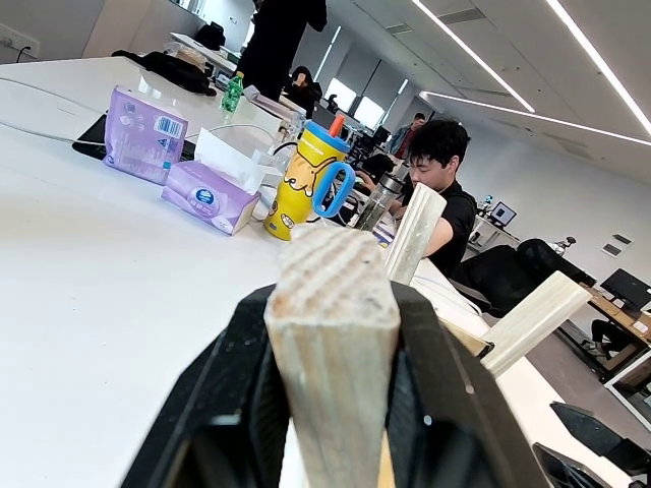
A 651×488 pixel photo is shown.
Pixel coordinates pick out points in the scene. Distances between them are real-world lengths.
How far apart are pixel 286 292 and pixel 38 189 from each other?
1.472ft

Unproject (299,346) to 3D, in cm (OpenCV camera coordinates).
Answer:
(-0.6, 1.6, 6.1)

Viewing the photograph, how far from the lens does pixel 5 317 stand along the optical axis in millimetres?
227

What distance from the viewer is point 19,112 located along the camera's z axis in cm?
46.3

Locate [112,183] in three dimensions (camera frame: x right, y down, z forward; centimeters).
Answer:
(-31.6, -12.0, 44.6)

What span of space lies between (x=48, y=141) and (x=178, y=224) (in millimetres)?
221

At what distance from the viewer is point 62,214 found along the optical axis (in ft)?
1.13

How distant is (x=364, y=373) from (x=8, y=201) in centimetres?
43.4

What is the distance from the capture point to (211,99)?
128.4 cm

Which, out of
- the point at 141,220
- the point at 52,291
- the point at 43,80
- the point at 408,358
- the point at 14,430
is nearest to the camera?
the point at 408,358

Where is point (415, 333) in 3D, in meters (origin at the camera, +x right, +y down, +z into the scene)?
(0.017, 0.014, 0.062)

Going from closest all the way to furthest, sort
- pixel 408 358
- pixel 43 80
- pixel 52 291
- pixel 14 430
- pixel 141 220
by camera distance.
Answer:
pixel 408 358
pixel 14 430
pixel 52 291
pixel 141 220
pixel 43 80

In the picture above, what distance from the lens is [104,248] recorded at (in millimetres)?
337

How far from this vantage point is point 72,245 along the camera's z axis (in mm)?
316

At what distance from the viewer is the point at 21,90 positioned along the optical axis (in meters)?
0.52

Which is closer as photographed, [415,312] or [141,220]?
[415,312]

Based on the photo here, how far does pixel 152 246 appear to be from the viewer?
14.96 inches

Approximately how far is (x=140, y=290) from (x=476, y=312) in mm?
815

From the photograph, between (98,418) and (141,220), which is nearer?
(98,418)

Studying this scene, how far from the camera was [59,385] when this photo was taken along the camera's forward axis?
21.2 cm

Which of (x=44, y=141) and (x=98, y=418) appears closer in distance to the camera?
(x=98, y=418)

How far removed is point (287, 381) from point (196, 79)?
1.45 metres
